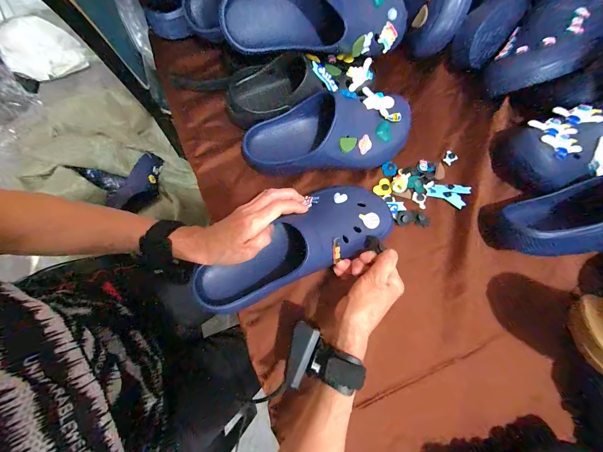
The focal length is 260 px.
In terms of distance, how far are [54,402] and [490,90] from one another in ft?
2.23

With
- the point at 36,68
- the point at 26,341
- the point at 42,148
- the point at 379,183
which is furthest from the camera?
the point at 36,68

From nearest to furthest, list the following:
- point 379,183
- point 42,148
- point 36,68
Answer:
point 379,183 < point 42,148 < point 36,68

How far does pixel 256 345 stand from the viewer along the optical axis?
1.207 ft

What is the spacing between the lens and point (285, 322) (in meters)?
0.37

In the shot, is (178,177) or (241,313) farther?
(178,177)

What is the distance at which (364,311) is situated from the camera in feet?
0.96

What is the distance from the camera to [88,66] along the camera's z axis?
1.17 m

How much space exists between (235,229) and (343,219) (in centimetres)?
14.6

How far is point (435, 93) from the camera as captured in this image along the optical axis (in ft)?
1.62

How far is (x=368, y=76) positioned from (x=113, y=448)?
1.796ft

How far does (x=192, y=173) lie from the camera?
0.93 metres

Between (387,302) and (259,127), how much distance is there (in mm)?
325

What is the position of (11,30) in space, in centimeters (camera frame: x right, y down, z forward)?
(-122.1, -82.5, 109.1)

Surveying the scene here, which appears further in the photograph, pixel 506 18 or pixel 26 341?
pixel 506 18

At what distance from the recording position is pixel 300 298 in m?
0.38

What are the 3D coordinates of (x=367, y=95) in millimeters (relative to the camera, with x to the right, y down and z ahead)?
(106, -209, 414)

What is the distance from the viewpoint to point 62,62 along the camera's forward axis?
44.79 inches

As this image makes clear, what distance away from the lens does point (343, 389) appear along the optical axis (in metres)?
0.26

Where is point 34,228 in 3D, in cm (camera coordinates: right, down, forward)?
(-28.1, 0.3, 27.3)

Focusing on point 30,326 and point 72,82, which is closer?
point 30,326

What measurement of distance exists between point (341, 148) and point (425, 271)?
0.24 meters

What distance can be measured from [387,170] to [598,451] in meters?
0.45
